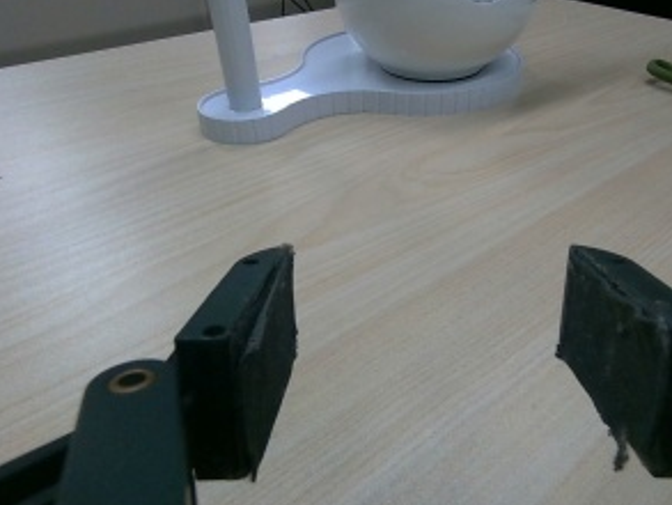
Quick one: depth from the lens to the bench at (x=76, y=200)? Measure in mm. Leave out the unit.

262

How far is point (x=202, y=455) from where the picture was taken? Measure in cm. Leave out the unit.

7.6

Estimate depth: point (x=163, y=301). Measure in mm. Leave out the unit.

196

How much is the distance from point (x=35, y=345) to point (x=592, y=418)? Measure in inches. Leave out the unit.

7.3

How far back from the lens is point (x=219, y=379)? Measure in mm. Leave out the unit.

73

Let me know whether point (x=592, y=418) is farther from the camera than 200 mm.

no

